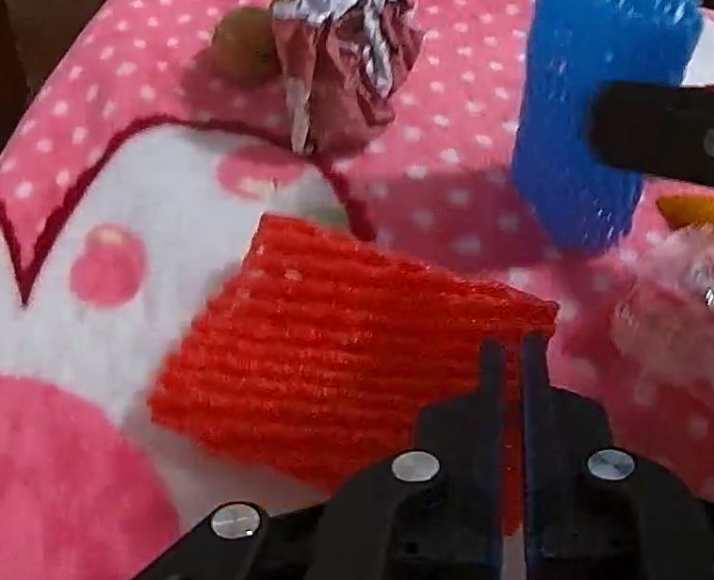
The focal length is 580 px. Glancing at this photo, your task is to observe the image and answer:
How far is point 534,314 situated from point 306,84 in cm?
10.8

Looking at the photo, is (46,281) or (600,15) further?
(46,281)

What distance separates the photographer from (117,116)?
213mm

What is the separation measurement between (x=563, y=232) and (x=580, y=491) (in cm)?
11.5

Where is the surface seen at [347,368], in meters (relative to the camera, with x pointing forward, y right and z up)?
(0.145, -0.003, -0.020)

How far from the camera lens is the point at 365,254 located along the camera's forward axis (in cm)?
15.6

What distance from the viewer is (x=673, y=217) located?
0.620 ft

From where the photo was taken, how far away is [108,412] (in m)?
0.152

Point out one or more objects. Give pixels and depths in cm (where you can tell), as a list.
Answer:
- brown round fruit (245, 45): 22.4 cm
- red foam net (339, 354)

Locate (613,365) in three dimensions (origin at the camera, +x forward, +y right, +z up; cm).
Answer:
(15.8, 7.4, -2.4)

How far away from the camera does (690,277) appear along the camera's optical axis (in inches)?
5.50

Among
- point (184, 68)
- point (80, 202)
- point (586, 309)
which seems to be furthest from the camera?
point (184, 68)

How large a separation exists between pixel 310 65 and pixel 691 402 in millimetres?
163

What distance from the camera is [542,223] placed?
184mm

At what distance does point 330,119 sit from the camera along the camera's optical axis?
0.196m

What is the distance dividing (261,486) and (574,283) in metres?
0.114

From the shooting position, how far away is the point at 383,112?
0.665ft

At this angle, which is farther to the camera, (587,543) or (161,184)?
(161,184)
